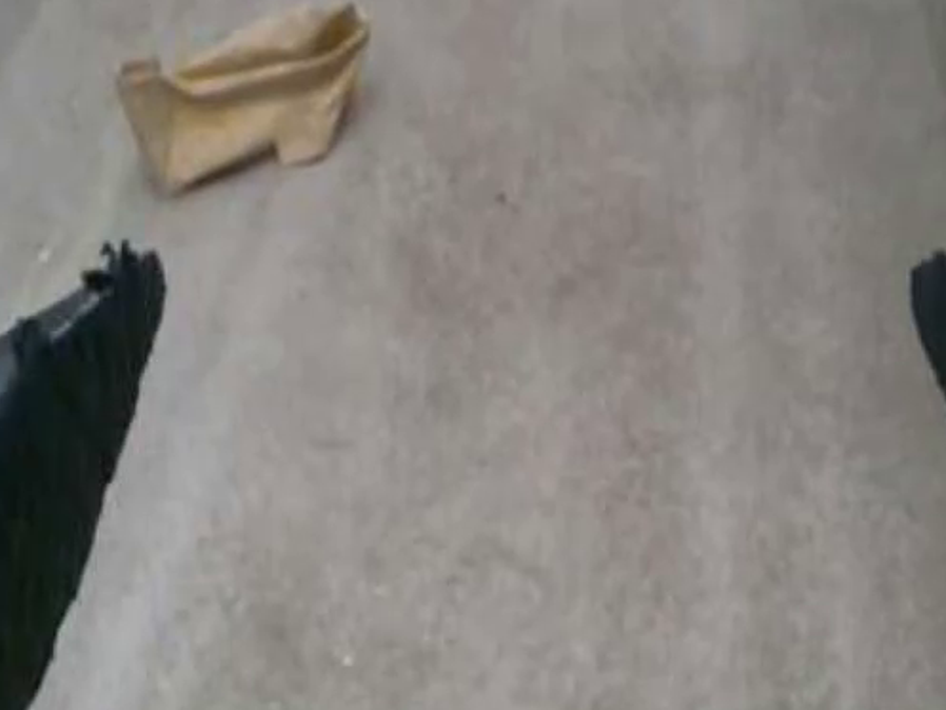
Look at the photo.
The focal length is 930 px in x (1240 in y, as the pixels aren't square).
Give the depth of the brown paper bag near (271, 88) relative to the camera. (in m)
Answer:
0.695 meters
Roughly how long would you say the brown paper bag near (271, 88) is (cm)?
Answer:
16.7 centimeters
